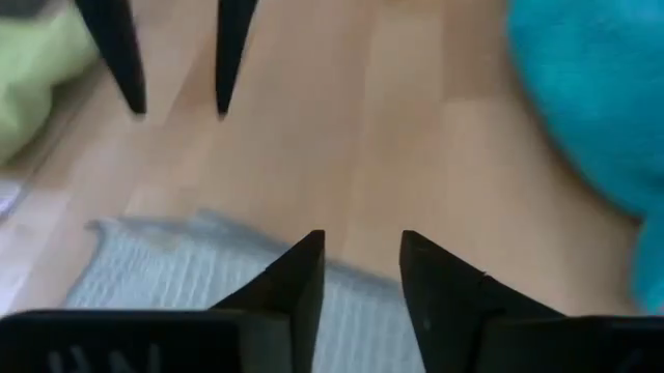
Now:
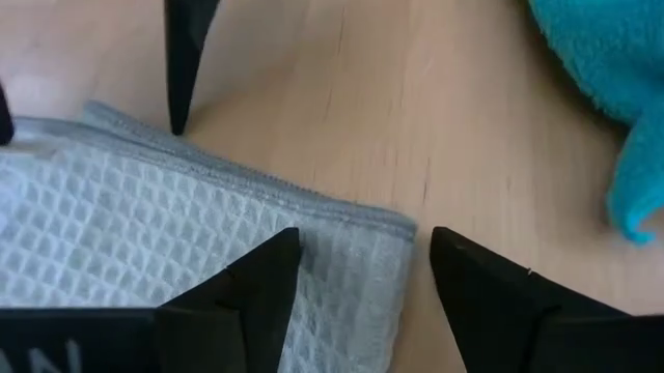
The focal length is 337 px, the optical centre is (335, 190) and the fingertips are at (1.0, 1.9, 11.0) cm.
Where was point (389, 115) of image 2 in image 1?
[434, 209]
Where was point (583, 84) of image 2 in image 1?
[595, 180]
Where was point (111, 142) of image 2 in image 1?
[218, 241]
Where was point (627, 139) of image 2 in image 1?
[640, 228]
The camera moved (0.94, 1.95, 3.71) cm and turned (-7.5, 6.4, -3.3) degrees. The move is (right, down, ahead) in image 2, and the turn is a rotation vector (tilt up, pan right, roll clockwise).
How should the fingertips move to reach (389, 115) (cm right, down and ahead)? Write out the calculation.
In image 1: (434, 209)
Lens distortion: small
With the camera's turn undone = (434, 209) rotated by (7.5, -6.4, 3.3) degrees = (394, 169)
Parallax in y = 169 - 115 = 54 px
Pixels from centre = 169 - 190 = -21 px
Depth = (focal length * move down - pixels from centre * move ahead) / parallax = (337 * 1.95 - (-21) * 3.71) / 54 = (657.15 - (-77.91)) / 54 = 735.06 / 54 = 13.6 cm
Right of the camera = (x - centre x) * depth / focal length = (389 - 335) * 13.6 / 337 = 2.2 cm
Down from the camera = (y - centre y) * depth / focal length = (115 - 190) * 13.6 / 337 = -3.0 cm
Offset = (right, down, depth) - fingertips = (2.2, -3.0, 13.6) - (1.0, 1.9, 11.0) = (1.2, -4.9, 2.6) cm
Is that point where the fingertips would close? no
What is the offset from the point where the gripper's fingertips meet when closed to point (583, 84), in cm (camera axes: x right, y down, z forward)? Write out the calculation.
In image 1: (595, 180)
Lens distortion: small
With the camera's turn undone = (595, 180) rotated by (7.5, -6.4, 3.3) degrees = (543, 151)
Parallax in y = 151 - 84 = 67 px
Pixels from centre = 151 - 190 = -39 px
Depth = (focal length * move down - pixels from centre * move ahead) / parallax = (337 * 1.95 - (-39) * 3.71) / 67 = (657.15 - (-144.69)) / 67 = 801.84 / 67 = 12.0 cm
Right of the camera ~ 9.0 cm
Down from the camera ~ -3.8 cm
Offset = (right, down, depth) - fingertips = (9.0, -3.8, 12.0) - (1.0, 1.9, 11.0) = (8.0, -5.7, 1.0) cm
Is that point where the fingertips would close? no
